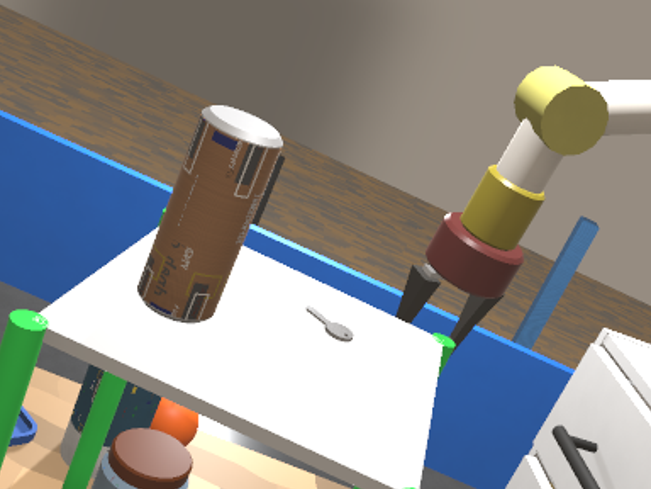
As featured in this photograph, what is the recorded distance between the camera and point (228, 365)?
0.57 metres

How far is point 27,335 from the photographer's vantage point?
1.696ft

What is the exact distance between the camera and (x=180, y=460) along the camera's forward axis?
0.74 m

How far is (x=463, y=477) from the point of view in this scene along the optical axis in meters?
1.40

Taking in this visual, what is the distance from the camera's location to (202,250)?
570mm

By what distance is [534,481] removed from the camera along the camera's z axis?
2.468 ft
